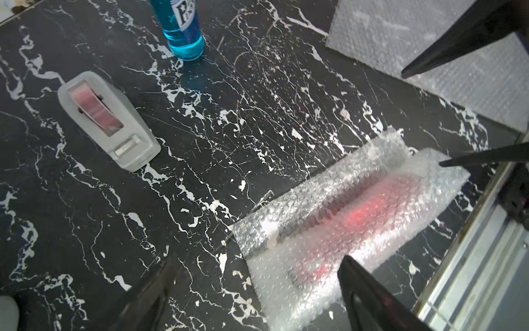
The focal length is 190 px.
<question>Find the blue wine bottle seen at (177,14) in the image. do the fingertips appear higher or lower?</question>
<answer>Lower</answer>
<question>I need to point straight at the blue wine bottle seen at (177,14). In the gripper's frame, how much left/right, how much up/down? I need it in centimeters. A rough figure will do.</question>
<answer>10 cm to the left; 13 cm up</answer>
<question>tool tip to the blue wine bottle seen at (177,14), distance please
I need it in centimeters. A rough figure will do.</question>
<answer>Approx. 26 cm</answer>
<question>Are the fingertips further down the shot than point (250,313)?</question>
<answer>No</answer>
